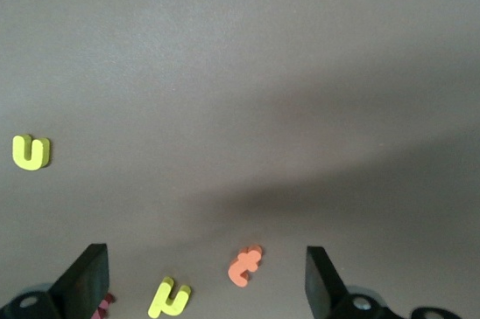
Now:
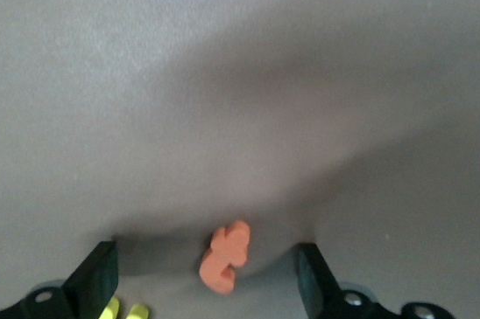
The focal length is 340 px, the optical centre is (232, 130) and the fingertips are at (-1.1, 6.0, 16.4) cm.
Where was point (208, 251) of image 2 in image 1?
[235, 259]
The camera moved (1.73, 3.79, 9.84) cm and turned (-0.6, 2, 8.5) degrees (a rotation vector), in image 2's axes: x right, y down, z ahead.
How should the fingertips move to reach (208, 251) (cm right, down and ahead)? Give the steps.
Same point in image 1: (235, 259)
Lens distortion: small
With the camera's turn undone = (235, 259) rotated by (0.6, -2, -8.5) degrees = (242, 254)
Parallax in x = 242 − 208 = 34 px
Pixels from centre = 242 − 232 = 10 px
Depth = (focal length × move right − pixels from centre × move ahead) ÷ parallax = (340 × 1.73 − 10 × 9.84) ÷ 34 = (588.2 − 98.4) ÷ 34 = 489.8 ÷ 34 = 14.4 cm
Right of the camera = (x − centre x) × depth ÷ focal length = (208 − 232) × 14.4 ÷ 340 = -1.0 cm
Down from the camera = (y − centre y) × depth ÷ focal length = (251 − 130) × 14.4 ÷ 340 = 5.1 cm
From the fingertips = (right, down, depth) − fingertips = (-1.0, 5.1, 14.4) − (-1.1, 6.0, 16.4) = (0.1, -0.9, -2.0) cm
Between the fingers? maybe
